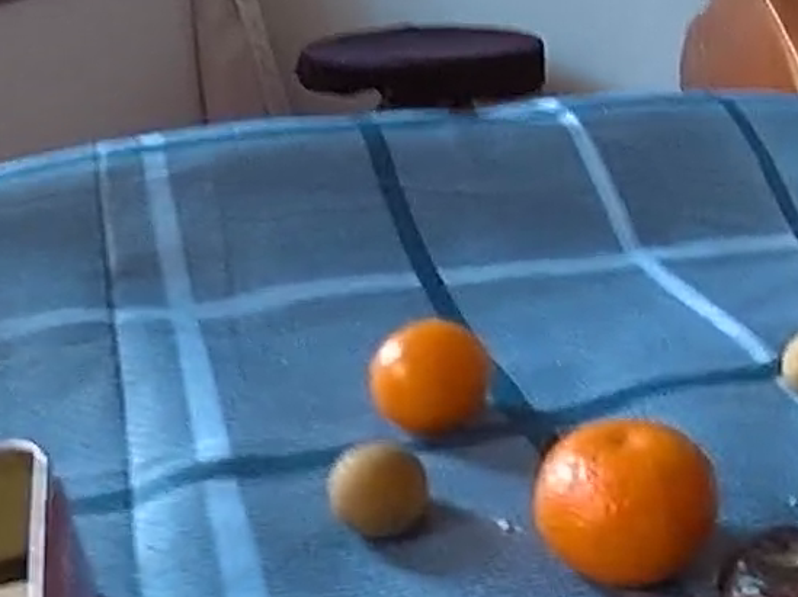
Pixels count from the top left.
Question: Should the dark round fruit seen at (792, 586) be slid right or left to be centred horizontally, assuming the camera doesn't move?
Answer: left

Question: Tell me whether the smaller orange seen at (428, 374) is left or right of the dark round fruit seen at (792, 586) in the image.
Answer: left

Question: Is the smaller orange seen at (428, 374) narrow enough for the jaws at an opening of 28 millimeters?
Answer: no

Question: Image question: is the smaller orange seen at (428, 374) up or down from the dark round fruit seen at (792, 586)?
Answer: up

